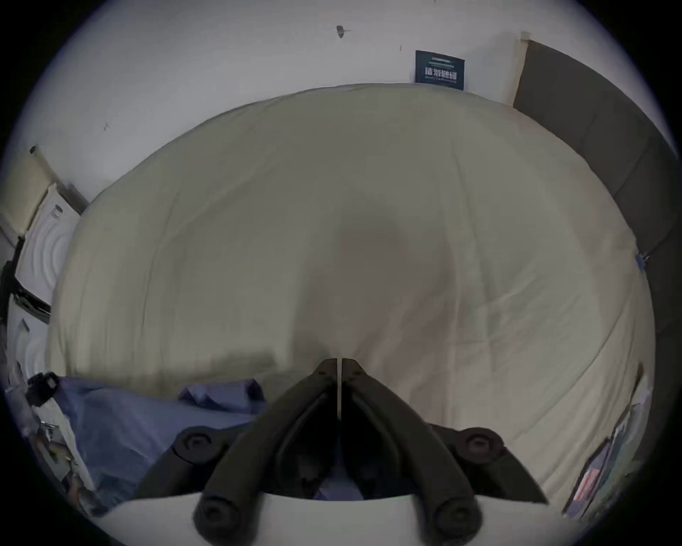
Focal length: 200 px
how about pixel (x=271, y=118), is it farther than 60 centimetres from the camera No.
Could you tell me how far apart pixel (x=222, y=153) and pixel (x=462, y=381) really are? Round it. About 43 centimetres.
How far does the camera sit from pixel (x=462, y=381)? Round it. Depth: 11 centimetres.
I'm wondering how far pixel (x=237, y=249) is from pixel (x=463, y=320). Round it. ~20 centimetres
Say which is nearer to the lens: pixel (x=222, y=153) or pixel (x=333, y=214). The closer one is pixel (x=333, y=214).
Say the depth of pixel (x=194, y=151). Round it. Roughly 31 centimetres from the viewpoint.
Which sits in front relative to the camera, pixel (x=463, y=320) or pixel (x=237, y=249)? Pretty sure it's pixel (x=463, y=320).
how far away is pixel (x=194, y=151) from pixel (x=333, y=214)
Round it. Looks like 40 centimetres.
